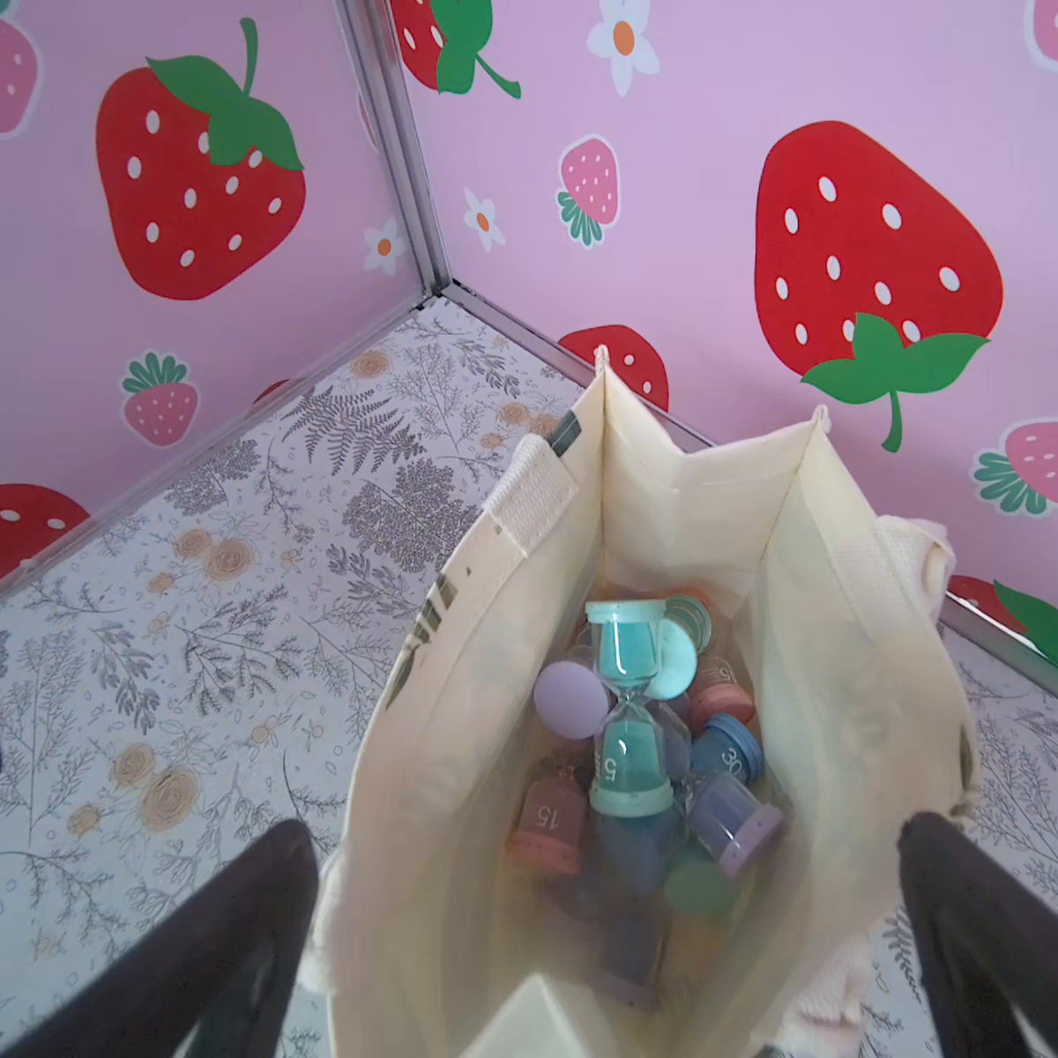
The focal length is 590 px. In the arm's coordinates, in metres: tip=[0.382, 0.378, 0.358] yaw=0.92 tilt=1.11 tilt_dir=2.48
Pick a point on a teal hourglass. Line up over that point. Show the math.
Teal hourglass: at (629, 724)
Spot straight below the gripper: (598, 964)
Offset right in the image ≈ 0.015 m
Offset up in the image ≈ 0.093 m
Image right, in the arm's axes = (cos(yaw), sin(yaw)) = (cos(0.92), sin(0.92)) = (0.606, 0.796)
Image up, in the arm's axes = (-sin(yaw), cos(yaw)) = (-0.796, 0.606)
Move = offset right × image right + offset up × image up = 0.015 × (0.606, 0.796) + 0.093 × (-0.796, 0.606) = (-0.065, 0.068) m
Goal = tip + move = (0.382, 0.378) + (-0.065, 0.068) = (0.317, 0.446) m
Length of the move = √((-0.065)² + 0.068²) = 0.094 m
Lined up to begin with (within 0.02 m)? 0.094 ≥ 0.02, so no
